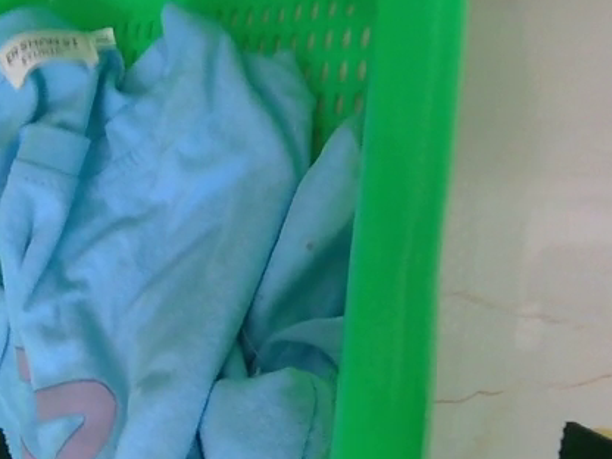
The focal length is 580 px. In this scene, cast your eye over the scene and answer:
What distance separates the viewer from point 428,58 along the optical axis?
3.81 inches

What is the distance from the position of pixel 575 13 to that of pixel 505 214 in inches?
2.48

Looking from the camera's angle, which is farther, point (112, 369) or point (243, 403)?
point (112, 369)

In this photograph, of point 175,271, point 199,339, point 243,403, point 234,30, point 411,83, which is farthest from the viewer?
point 234,30

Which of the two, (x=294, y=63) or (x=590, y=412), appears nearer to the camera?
(x=590, y=412)

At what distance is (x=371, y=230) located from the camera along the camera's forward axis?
9.8 centimetres

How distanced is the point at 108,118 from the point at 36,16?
0.05m

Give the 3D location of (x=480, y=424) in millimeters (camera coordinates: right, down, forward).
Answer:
(53, 60, 178)

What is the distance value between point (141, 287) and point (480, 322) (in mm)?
111

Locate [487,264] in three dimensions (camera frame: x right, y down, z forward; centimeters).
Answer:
(5.6, 1.1, 18.2)

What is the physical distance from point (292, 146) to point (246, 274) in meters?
0.04

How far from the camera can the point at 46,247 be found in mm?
211

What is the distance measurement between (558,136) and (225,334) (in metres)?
0.12

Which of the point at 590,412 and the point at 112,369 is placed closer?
the point at 590,412

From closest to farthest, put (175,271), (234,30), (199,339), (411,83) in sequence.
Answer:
(411,83) → (199,339) → (175,271) → (234,30)

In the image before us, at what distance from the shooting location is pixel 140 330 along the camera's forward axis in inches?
7.40

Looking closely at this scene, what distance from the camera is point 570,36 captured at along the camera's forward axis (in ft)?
0.58

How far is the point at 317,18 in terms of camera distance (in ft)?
0.65

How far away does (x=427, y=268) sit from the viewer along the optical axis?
0.09 meters

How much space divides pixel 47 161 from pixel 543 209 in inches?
6.73

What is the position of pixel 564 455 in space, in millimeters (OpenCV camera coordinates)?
(42, 36, 94)

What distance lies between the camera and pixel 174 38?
0.677 ft

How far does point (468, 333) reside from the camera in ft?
0.60
